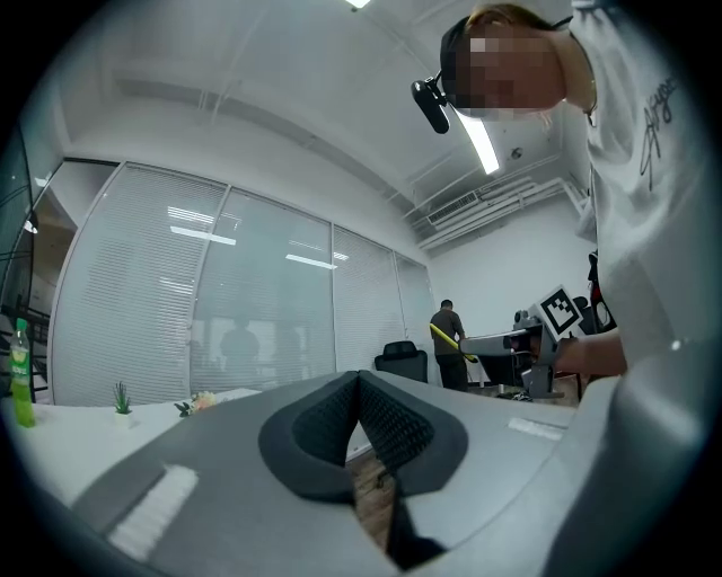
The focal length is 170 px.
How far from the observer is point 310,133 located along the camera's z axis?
1.730 m

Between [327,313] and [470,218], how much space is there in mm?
2687

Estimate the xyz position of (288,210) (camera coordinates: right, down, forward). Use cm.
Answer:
(-72.1, -75.2, 149.7)

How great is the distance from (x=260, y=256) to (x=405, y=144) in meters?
2.336

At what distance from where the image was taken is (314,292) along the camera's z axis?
57.39 inches

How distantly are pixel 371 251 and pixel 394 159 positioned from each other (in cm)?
145.8

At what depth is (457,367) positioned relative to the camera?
5.477 feet

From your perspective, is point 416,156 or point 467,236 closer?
point 416,156

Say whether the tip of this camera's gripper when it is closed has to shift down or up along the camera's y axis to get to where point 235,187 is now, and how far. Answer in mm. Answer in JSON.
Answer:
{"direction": "up", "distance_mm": 922}

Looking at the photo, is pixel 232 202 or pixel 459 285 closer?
pixel 232 202

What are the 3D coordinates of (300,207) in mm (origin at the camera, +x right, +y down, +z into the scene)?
(-622, -802, 1570)

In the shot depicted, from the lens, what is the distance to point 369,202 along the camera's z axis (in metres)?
2.492

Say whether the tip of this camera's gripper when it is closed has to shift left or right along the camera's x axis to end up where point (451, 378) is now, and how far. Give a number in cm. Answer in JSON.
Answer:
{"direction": "right", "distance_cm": 101.3}

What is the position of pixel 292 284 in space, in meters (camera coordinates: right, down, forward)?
(-0.574, -0.022, 1.343)

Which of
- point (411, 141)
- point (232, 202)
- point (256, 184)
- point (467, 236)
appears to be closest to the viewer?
point (232, 202)

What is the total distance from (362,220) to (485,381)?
3.363 metres

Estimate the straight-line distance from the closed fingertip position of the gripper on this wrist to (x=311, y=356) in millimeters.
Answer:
1330

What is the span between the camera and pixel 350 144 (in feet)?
5.952

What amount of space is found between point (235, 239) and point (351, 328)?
4.156 ft

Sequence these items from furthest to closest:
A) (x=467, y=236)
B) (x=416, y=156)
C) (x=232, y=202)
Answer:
(x=467, y=236), (x=416, y=156), (x=232, y=202)

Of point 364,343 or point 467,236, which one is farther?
point 467,236

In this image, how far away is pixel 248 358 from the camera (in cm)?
96.5

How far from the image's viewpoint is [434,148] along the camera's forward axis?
6.337 ft

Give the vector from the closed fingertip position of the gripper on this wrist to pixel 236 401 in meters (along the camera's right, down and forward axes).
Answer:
(-0.070, 0.003, -0.047)

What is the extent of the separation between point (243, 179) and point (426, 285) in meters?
3.060

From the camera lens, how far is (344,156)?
2.128 metres

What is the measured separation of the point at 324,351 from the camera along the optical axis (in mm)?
1358
